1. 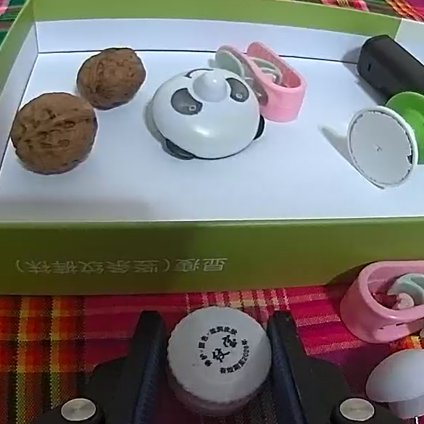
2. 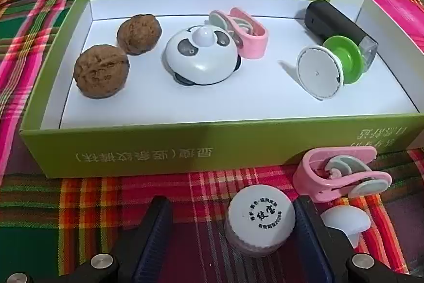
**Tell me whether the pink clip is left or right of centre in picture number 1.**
Right

